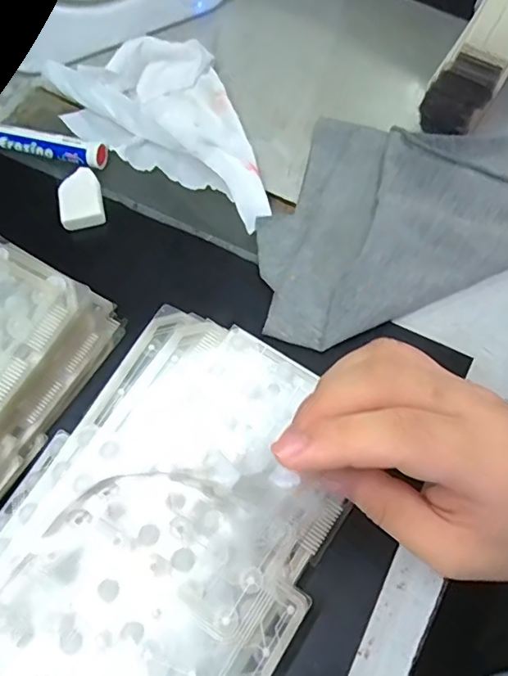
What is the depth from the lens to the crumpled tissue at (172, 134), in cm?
36.3
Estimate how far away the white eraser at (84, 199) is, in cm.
34.4
